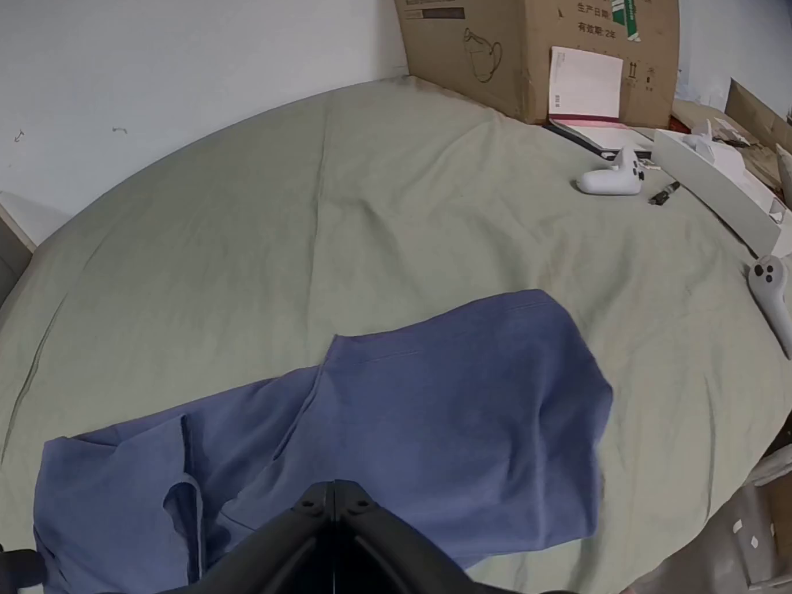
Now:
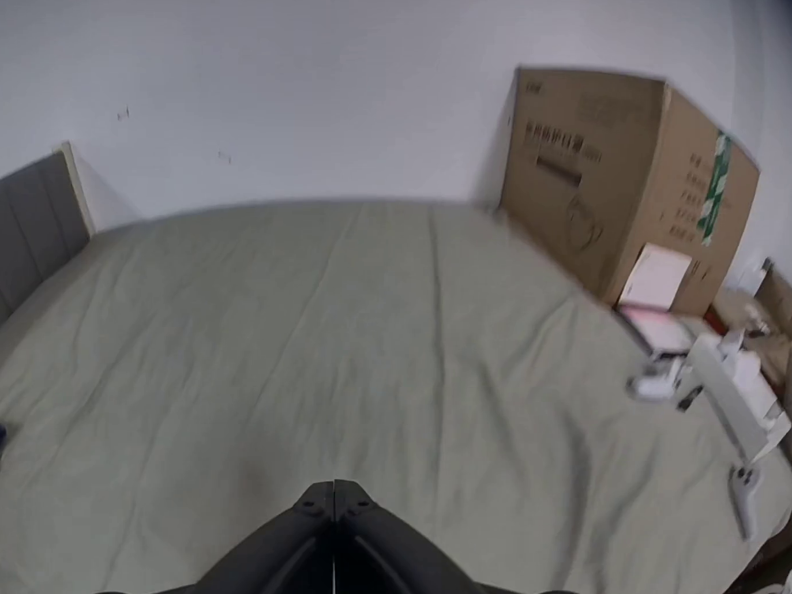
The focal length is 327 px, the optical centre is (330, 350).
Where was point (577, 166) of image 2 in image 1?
[456, 2]
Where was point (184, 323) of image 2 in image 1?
[92, 282]
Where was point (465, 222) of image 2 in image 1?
[365, 94]
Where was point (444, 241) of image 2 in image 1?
[338, 117]
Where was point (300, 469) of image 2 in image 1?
[170, 365]
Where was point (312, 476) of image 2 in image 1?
[179, 365]
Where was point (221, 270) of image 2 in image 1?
[125, 225]
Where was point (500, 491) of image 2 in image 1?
[394, 322]
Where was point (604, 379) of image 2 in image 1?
[537, 181]
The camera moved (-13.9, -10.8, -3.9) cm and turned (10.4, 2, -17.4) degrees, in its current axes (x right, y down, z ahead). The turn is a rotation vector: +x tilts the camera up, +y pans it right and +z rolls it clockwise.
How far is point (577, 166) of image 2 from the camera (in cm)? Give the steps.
Same point in image 1: (456, 2)
Lens distortion: too large to triangulate
Estimated depth ~ 54.5 cm
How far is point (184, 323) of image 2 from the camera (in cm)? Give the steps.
Same point in image 1: (92, 282)
Lens distortion: too large to triangulate
Estimated depth ~ 50.9 cm
